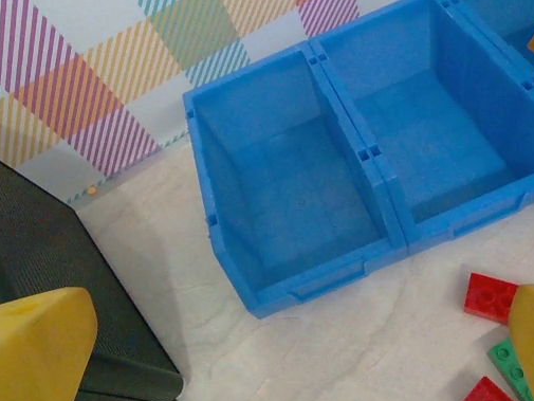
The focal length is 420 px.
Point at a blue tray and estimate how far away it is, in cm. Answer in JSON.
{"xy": [407, 127], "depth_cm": 49.1}
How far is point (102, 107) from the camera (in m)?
0.52
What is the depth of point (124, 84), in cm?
51.4
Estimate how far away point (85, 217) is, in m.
0.55
